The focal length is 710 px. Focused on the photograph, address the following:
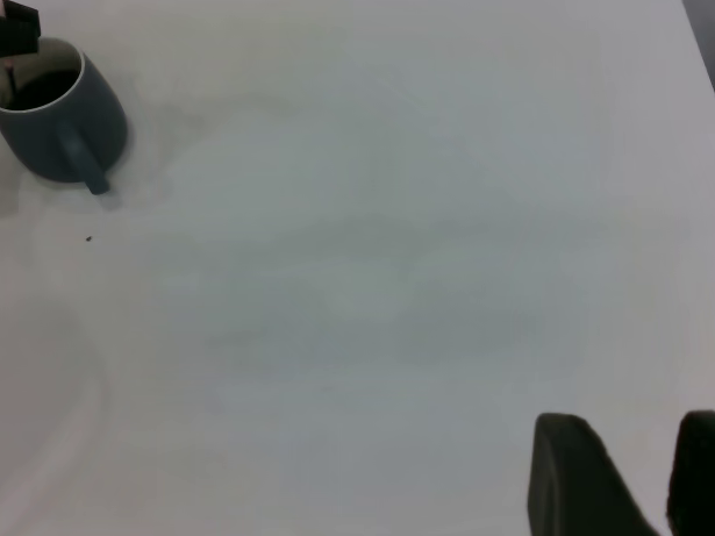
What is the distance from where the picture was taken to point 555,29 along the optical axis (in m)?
0.670

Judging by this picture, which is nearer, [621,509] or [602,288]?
[621,509]

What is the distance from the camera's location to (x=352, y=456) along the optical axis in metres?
0.473

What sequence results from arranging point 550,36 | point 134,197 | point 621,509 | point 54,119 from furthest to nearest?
point 550,36
point 134,197
point 54,119
point 621,509

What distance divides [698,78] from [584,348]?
0.962 feet

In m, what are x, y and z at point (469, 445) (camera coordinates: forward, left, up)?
(0.475, -0.074, -0.119)

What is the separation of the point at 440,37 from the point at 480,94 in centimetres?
8.0

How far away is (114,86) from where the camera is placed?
2.126ft

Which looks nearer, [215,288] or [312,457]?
[312,457]

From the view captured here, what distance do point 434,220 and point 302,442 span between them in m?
0.205

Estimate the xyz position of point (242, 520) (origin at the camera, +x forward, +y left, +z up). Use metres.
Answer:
(0.454, 0.074, -0.162)

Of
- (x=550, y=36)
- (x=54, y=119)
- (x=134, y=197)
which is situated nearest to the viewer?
(x=54, y=119)

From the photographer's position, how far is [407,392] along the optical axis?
495mm

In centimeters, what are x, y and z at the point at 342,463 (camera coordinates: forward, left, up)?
(47.1, 1.0, -13.0)

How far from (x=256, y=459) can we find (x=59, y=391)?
0.151m

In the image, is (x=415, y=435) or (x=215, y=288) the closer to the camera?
(x=415, y=435)

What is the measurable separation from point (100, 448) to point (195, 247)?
0.167 metres

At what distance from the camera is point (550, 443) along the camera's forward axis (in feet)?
0.362

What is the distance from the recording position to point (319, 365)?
507mm

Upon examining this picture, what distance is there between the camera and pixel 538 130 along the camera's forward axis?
0.610 metres

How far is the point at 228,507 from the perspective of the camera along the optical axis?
1.505 feet

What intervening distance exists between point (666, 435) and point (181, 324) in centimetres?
34.6

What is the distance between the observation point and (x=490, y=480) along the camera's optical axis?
463mm
